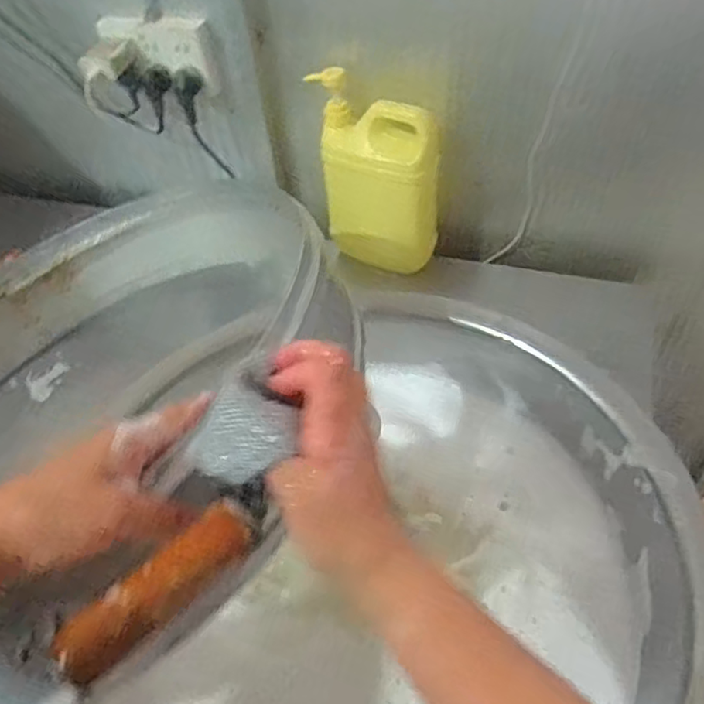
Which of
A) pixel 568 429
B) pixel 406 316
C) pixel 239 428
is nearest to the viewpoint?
pixel 239 428

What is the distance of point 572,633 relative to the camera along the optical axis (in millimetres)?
476

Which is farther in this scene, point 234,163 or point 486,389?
point 234,163

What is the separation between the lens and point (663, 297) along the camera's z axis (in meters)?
0.831

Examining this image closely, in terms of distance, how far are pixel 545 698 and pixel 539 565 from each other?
23.4 cm

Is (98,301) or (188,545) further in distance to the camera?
(98,301)

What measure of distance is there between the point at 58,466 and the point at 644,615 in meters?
0.419

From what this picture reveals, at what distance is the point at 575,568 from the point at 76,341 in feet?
2.134

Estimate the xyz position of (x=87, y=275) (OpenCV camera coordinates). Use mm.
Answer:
(-336, -97, 783)

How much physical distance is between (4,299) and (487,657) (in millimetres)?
706

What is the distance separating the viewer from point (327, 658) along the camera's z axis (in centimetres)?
47.0

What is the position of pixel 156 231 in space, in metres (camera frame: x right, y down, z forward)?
(-0.242, -0.149, 0.766)

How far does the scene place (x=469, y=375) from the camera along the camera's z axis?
0.627 m

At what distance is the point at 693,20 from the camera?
60.6 cm

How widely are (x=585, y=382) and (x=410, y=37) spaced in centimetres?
42.9

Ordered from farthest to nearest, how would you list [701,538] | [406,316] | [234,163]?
[234,163] > [406,316] > [701,538]

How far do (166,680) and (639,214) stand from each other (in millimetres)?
711

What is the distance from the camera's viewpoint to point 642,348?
73.1 cm

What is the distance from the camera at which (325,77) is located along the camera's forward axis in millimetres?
721

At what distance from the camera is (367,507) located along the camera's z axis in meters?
0.318

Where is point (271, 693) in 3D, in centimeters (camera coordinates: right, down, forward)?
(-6.0, 25.4, 46.0)

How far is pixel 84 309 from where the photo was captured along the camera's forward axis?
80.4 cm
